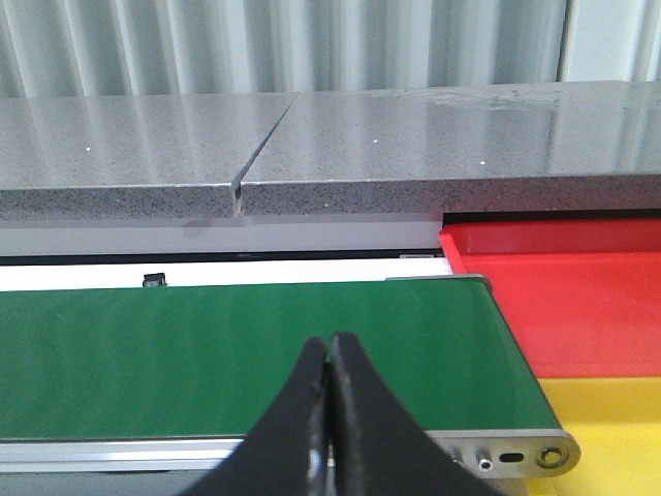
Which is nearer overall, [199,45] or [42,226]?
[42,226]

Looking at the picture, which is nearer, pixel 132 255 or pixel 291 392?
pixel 291 392

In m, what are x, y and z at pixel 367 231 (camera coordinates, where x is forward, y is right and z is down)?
(0.568, 0.045, -0.005)

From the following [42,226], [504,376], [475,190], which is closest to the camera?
[504,376]

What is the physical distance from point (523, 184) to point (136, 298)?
0.38 metres

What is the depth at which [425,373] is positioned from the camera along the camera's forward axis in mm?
291

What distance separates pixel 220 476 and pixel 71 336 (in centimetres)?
31.5

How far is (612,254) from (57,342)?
53.1 cm

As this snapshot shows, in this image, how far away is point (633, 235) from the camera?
545mm

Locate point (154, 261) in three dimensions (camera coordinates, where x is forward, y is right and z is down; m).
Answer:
(0.589, -0.199, 0.030)

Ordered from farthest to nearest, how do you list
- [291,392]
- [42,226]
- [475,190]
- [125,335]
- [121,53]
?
[121,53] > [42,226] > [475,190] > [125,335] > [291,392]

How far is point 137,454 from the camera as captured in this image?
0.842ft

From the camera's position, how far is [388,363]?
30.0 centimetres

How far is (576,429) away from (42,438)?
31.8cm

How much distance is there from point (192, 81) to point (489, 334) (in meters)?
0.96

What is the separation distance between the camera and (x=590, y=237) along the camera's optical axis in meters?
0.55

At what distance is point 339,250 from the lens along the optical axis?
1.909 feet

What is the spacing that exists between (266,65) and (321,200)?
654mm

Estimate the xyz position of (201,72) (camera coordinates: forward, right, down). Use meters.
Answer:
(1.098, -0.269, -0.351)

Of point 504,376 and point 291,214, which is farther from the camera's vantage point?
point 291,214

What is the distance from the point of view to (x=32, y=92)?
112.2cm

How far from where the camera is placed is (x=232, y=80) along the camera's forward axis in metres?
1.10

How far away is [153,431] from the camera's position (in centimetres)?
26.0
